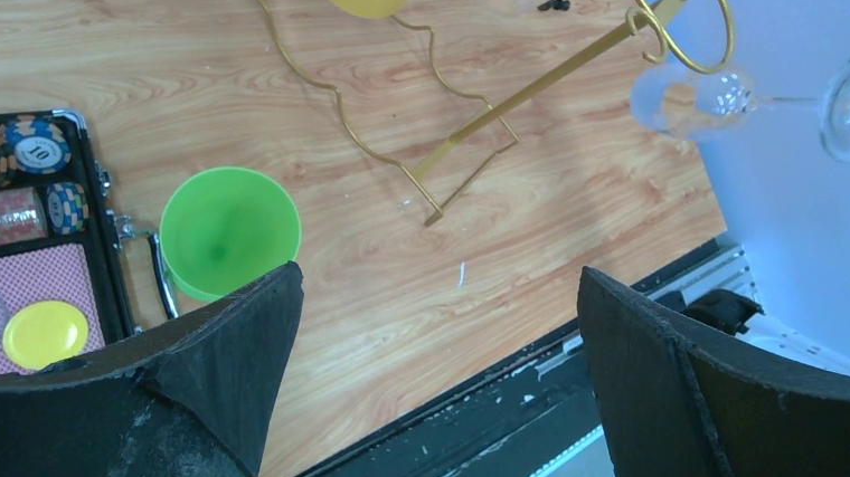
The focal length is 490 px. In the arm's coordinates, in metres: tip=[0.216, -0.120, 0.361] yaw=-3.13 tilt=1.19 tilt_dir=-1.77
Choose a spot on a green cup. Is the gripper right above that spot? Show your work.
Green cup: at (229, 223)
Where the gripper would land: (262, 315)
Error right in the image ≈ -0.044 m
Error up in the image ≈ 0.060 m
Image right, in the arm's axes = (cos(yaw), sin(yaw)) = (cos(-3.13), sin(-3.13)) = (-1.000, -0.012)
Image up, in the arm's axes = (-sin(yaw), cos(yaw)) = (0.012, -1.000)
Move = error right * image right + error up * image up = -0.044 * (-1.000, -0.012) + 0.060 * (0.012, -1.000) = (0.045, -0.059) m
New position = tip + move = (0.216, -0.120) + (0.045, -0.059) = (0.261, -0.179) m
Length of the move = sqrt(0.045^2 + (-0.059)^2) = 0.074 m
Lined up (within 0.02 m)? 0.074 >= 0.02, so no
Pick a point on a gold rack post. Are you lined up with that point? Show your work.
Gold rack post: at (654, 13)
Where the gripper would land: (262, 315)
Error right in the image ≈ 0.153 m
Error up in the image ≈ 0.163 m
Image right, in the arm's axes = (cos(yaw), sin(yaw)) = (cos(-3.13), sin(-3.13)) = (-1.000, -0.012)
Image up, in the arm's axes = (-sin(yaw), cos(yaw)) = (0.012, -1.000)
Move = error right * image right + error up * image up = 0.153 * (-1.000, -0.012) + 0.163 * (0.012, -1.000) = (-0.151, -0.165) m
New position = tip + move = (0.216, -0.120) + (-0.151, -0.165) = (0.065, -0.285) m
Length of the move = sqrt((-0.151)^2 + (-0.165)^2) = 0.224 m
Lined up (within 0.02 m)? 0.224 >= 0.02, so no
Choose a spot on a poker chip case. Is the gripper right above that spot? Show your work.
Poker chip case: at (43, 234)
Where the gripper would land: (262, 315)
Error right in the image ≈ -0.167 m
Error up in the image ≈ 0.052 m
Image right, in the arm's axes = (cos(yaw), sin(yaw)) = (cos(-3.13), sin(-3.13)) = (-1.000, -0.012)
Image up, in the arm's axes = (-sin(yaw), cos(yaw)) = (0.012, -1.000)
Move = error right * image right + error up * image up = -0.167 * (-1.000, -0.012) + 0.052 * (0.012, -1.000) = (0.168, -0.050) m
New position = tip + move = (0.216, -0.120) + (0.168, -0.050) = (0.384, -0.170) m
Length of the move = sqrt(0.168^2 + (-0.050)^2) = 0.175 m
Lined up (within 0.02 m)? 0.175 >= 0.02, so no
